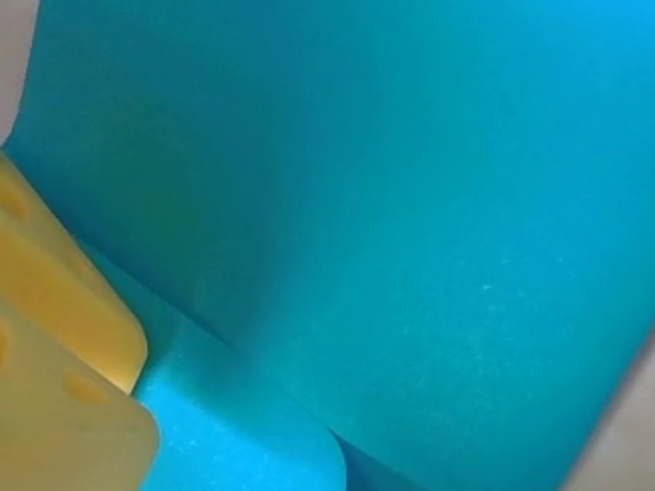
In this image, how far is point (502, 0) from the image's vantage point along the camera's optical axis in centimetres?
8.4

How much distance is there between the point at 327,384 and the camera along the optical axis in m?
0.092

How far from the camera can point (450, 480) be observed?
8.4 centimetres

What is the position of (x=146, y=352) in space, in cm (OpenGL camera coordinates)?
(-2.4, -1.4, -10.4)

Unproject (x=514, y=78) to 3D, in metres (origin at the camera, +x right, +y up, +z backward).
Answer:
(0.019, 0.017, -0.083)

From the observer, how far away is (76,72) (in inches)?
4.55

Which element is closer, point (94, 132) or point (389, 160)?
point (389, 160)

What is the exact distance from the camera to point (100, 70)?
113mm

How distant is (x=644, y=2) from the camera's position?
0.251 feet

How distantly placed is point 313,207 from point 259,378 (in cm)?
2.2

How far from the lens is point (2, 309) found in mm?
69

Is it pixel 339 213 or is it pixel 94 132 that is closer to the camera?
pixel 339 213

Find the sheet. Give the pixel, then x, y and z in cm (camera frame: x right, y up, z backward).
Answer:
(490, 136), at (1.7, 1.1, -8.4)

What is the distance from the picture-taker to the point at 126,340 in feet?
0.326

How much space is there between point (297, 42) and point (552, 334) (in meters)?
0.046

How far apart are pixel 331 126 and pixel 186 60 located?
0.024 meters

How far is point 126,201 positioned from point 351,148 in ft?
0.118
